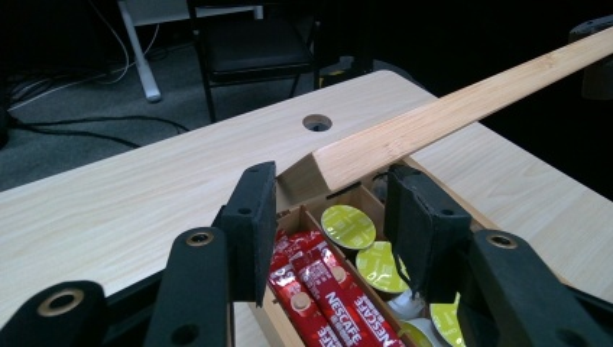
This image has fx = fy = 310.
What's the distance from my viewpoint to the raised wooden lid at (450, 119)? Around 10.7 cm.
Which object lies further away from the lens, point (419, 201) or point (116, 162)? Point (116, 162).
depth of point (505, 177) Around 45.6 cm.
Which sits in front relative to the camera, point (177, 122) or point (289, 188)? Point (289, 188).
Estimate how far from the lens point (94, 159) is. Around 133.3 cm.
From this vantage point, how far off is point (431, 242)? Around 7.4 cm.
